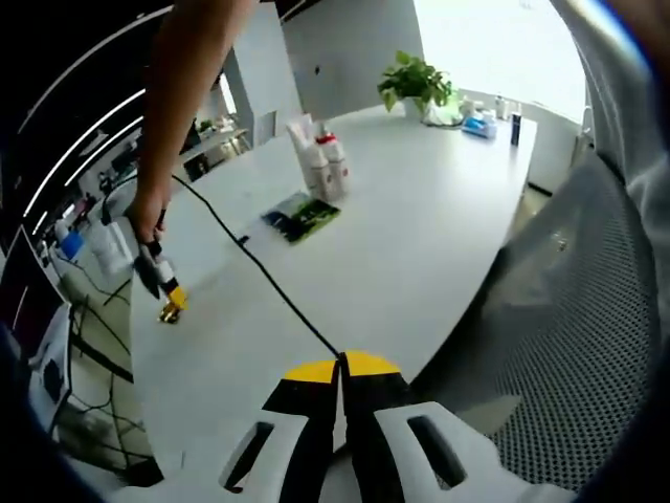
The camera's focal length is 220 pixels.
Find which of point column 509, row 284 and point column 214, row 113 lies farther from the camera. Answer in a sentence.
Answer: Point column 214, row 113 is deeper.
So how far away from us is point column 415, row 208 in this picture? Answer in a sentence.
Answer: Its depth is about 15 in.
Please compute the straight-line distance between point column 509, row 284 and point column 434, row 163. Tell me briefly.
Answer: 16 in or so.
In terms of distance to the camera, which is greater: point column 400, row 280 or point column 434, row 163? Tell me briefly.
Answer: Looks like point column 434, row 163.
How far would I have to move to get from point column 415, row 208 to point column 347, row 276 in a straight line? Tell me briefly.
Answer: Somewhere around 8 in.
Report the point-to-point distance between point column 214, row 113 and point column 400, row 280. Tell me briefly.
Answer: 235 in
